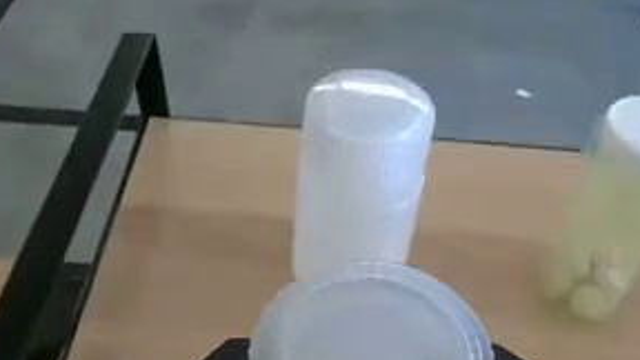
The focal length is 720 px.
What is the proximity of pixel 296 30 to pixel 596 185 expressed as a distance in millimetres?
2184

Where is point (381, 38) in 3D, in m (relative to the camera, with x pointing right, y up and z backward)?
(0.189, 0.435, -2.322)

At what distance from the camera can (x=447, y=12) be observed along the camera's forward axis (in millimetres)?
2479

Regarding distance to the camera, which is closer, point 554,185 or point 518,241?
point 518,241

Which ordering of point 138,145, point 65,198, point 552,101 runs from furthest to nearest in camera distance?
point 552,101, point 138,145, point 65,198

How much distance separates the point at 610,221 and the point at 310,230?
0.258 ft

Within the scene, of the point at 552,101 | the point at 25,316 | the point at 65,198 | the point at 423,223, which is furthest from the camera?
the point at 552,101

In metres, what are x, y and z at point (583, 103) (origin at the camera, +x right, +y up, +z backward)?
(0.761, 0.217, -2.138)

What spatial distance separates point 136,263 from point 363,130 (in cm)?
8.5

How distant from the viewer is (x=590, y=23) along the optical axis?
2.494m

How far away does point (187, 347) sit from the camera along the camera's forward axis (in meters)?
0.191

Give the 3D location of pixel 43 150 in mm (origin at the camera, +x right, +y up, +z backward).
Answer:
(-686, 72, -1778)

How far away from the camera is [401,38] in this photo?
7.650ft

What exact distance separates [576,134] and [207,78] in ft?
3.403

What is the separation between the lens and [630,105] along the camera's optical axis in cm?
18.5

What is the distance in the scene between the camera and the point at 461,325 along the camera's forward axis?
0.316 feet

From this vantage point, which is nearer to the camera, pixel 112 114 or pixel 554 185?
pixel 112 114

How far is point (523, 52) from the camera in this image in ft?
7.639

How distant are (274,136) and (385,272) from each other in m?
0.167

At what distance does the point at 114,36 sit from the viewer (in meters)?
2.205

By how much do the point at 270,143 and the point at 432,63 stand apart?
2.029 meters

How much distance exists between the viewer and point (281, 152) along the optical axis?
25.8 cm
